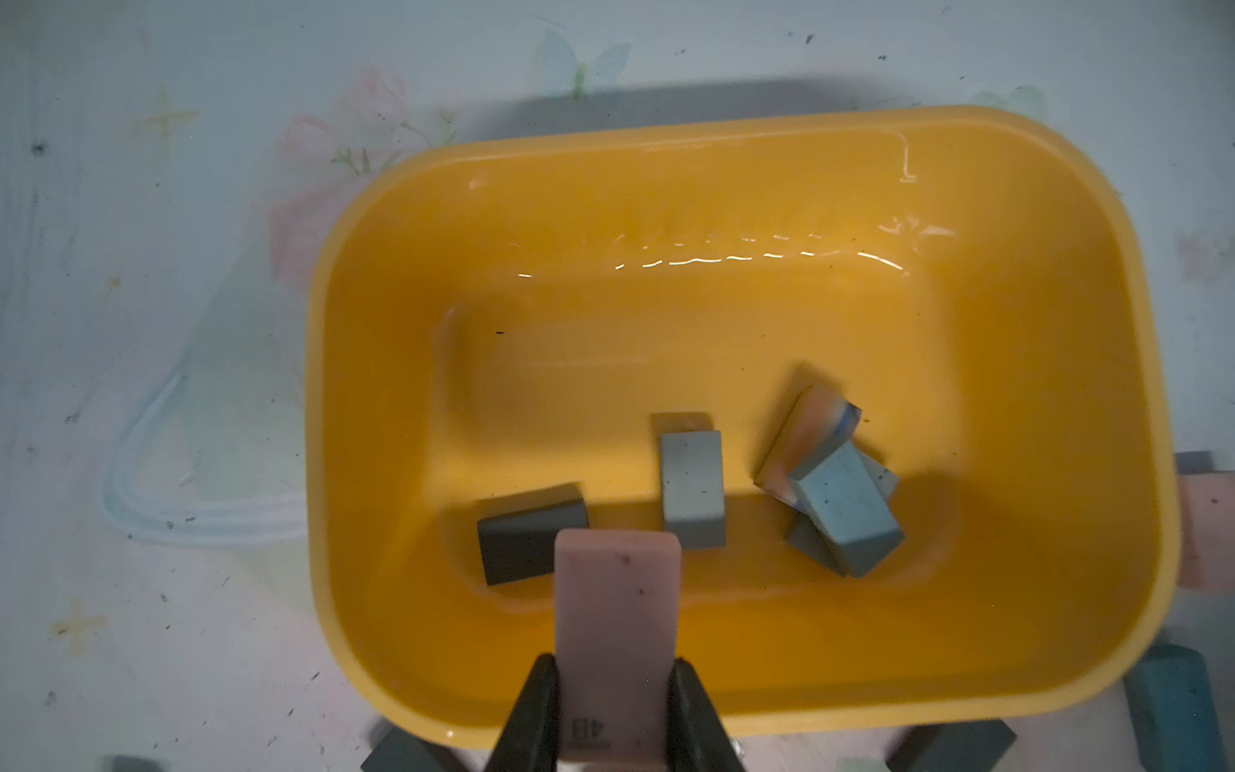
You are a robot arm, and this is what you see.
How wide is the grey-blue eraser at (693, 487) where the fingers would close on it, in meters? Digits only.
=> 0.024
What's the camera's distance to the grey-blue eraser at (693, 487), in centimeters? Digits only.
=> 17.1
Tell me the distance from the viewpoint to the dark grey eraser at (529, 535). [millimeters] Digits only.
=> 175
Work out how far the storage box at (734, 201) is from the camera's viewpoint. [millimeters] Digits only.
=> 154
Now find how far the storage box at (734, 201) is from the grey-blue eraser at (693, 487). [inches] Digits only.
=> 4.0
